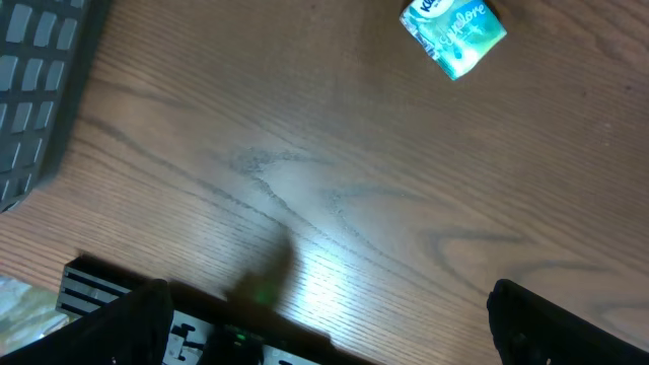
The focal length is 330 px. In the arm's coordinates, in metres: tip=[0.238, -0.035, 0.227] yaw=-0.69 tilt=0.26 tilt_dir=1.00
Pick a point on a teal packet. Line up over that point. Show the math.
Teal packet: pixel (456, 28)
Where the gripper would land: (333, 169)
Offset right in the picture ≈ 0.100 m
Offset up in the picture ≈ 0.124 m
Picture right, in the arm's axes = (cos(yaw), sin(yaw)) = (cos(-0.69), sin(-0.69)) = (0.771, -0.637)
Picture up, in the arm's axes = (-sin(yaw), cos(yaw)) = (0.637, 0.771)
Move = offset right × picture right + offset up × picture up = 0.100 × (0.771, -0.637) + 0.124 × (0.637, 0.771) = (0.156, 0.032) m
New position = tip + move = (0.238, -0.035) + (0.156, 0.032) = (0.394, -0.003) m
Length of the move = √(0.156² + 0.032²) = 0.159 m
Already lined up (within 0.02 m)? 0.159 ≥ 0.02, so no
